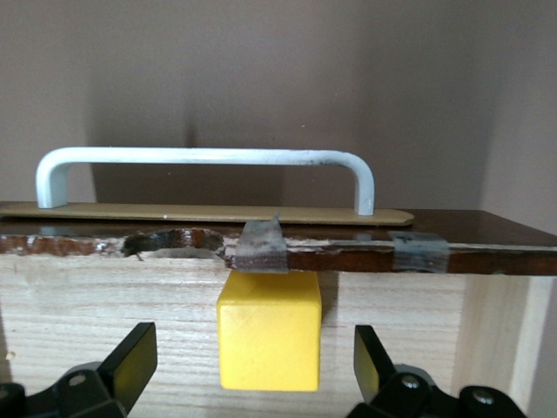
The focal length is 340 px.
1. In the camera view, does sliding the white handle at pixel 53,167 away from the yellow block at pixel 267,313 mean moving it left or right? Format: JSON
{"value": "left"}
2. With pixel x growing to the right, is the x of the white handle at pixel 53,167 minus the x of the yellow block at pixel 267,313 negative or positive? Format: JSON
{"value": "negative"}
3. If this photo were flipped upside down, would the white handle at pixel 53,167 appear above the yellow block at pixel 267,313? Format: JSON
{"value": "no"}
